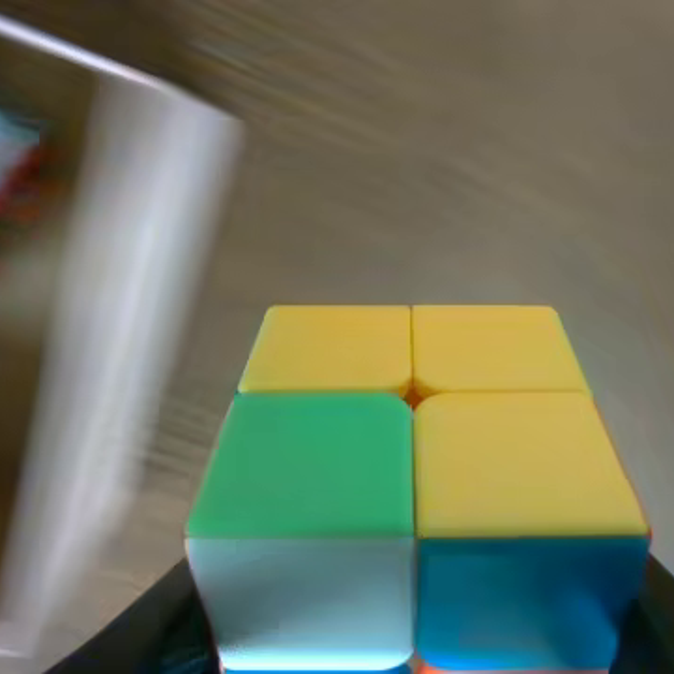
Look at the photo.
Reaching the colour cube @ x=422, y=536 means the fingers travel 0.1 in to the right, 1.0 in up and 0.9 in back.
